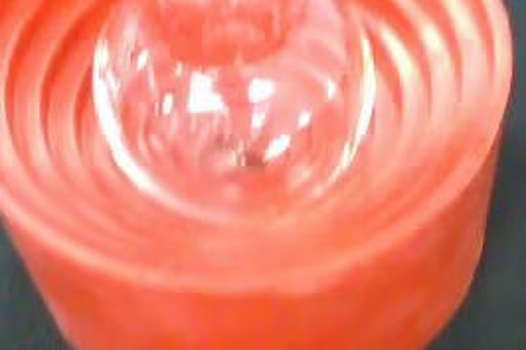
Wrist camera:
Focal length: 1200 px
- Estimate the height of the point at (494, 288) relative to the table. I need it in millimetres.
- Approximately 0mm.
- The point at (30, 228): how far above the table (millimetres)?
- Approximately 50mm.
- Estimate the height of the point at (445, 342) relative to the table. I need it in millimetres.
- Approximately 0mm.
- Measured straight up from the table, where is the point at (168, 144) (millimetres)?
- Approximately 41mm.
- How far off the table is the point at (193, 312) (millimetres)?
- Approximately 41mm.
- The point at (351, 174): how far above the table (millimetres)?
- Approximately 36mm.
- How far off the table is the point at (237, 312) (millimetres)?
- Approximately 42mm.
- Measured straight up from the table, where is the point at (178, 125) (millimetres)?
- Approximately 44mm.
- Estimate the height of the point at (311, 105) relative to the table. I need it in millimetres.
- Approximately 45mm.
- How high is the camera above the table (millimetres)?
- Approximately 210mm.
